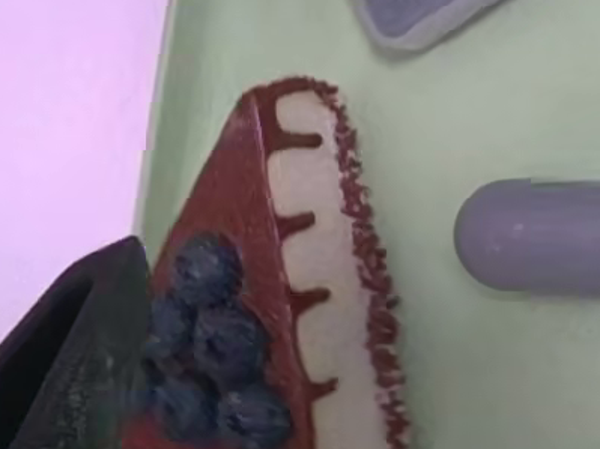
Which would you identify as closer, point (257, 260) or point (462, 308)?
point (257, 260)

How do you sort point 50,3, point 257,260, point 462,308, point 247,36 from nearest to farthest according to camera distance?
1. point 257,260
2. point 462,308
3. point 247,36
4. point 50,3

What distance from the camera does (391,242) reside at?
233 millimetres

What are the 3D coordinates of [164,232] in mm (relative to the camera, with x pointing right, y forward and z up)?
(-35, 268, -3)

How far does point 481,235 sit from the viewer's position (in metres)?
0.198

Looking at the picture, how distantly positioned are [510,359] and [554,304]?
1.7 cm

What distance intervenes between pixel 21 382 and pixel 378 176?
0.474ft

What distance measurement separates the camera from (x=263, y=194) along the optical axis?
20.1cm

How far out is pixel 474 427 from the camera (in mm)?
225

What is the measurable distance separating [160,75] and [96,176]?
4.3 centimetres

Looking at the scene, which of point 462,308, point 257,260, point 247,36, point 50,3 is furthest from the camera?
point 50,3

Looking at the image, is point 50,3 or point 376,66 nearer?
point 376,66

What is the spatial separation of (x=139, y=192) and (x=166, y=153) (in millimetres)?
14

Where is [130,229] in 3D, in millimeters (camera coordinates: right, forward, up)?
(-46, 279, -2)

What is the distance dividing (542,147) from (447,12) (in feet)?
0.116

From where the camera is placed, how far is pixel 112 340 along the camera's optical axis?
113 millimetres

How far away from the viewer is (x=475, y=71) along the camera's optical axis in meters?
0.218

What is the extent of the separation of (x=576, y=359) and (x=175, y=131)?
119mm

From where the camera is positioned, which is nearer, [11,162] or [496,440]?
[496,440]

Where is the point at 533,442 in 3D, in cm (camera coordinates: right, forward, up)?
(5.4, 21.7, -5.0)

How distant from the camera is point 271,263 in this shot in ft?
0.658

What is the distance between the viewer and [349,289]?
21.9 cm

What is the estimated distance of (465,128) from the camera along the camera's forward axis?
221 millimetres
